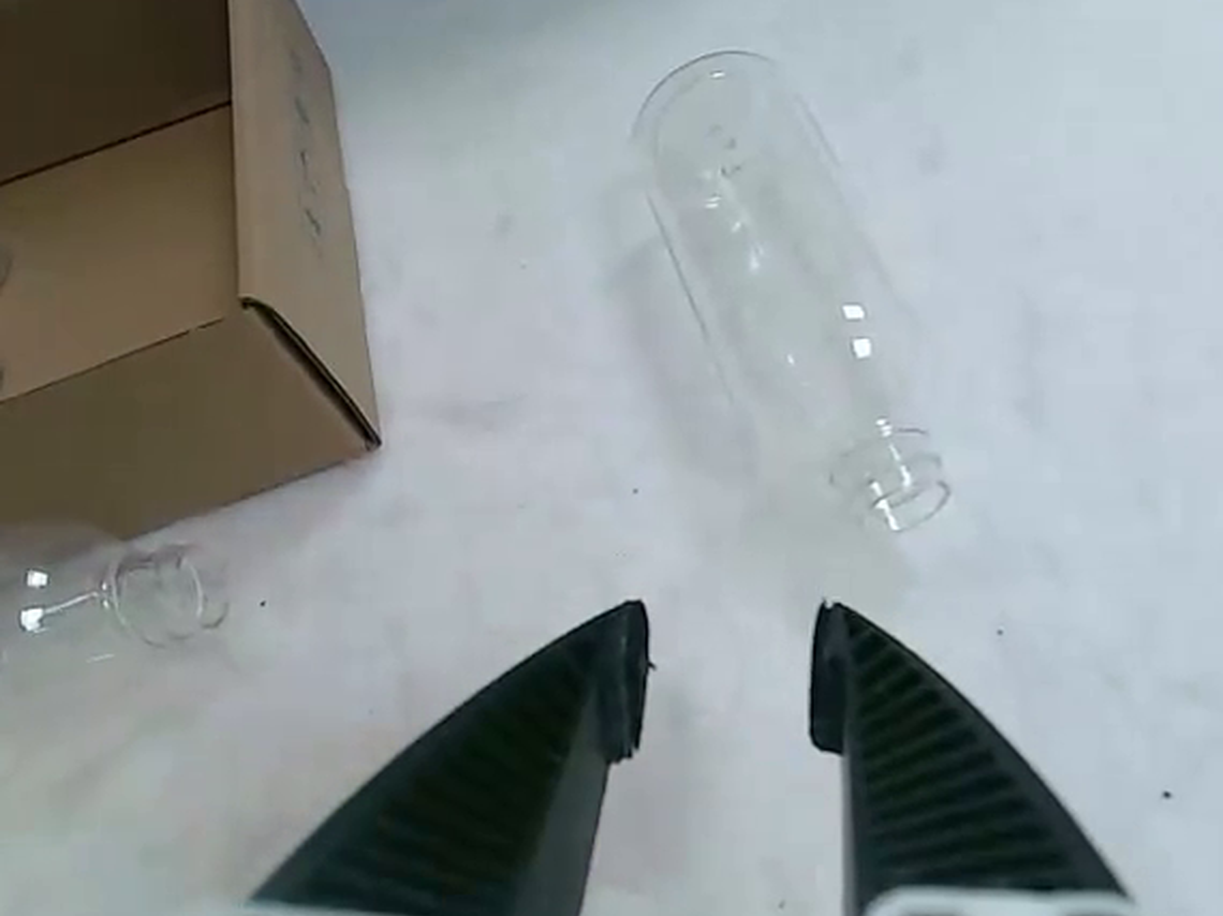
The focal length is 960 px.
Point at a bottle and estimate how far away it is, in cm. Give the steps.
Position in the image: (784, 279)
Edges: (708, 338), (875, 259)
Size in pixels = sqrt((875 - 708)^2 + (338 - 259)^2) = 185 px
Physical size ≈ 4.4 cm
Depth = focal length * physical size / size in pixels = 960 * 4.4 / 185 = 22.8 cm
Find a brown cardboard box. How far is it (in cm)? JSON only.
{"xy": [183, 344], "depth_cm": 18.1}
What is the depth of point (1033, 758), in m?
0.17
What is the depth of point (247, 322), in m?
0.18
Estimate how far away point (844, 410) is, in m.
0.21
